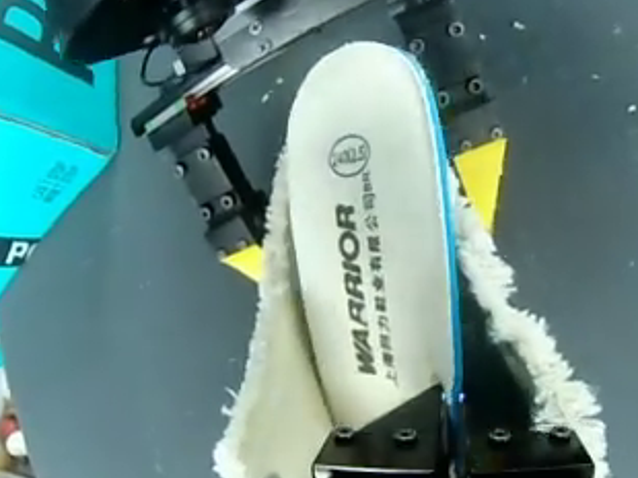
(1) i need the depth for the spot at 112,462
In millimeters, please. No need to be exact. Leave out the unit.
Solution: 268
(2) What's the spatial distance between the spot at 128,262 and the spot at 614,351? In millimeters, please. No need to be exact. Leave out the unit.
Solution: 274
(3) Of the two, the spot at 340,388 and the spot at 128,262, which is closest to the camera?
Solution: spot at 340,388
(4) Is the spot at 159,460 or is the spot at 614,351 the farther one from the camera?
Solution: spot at 159,460
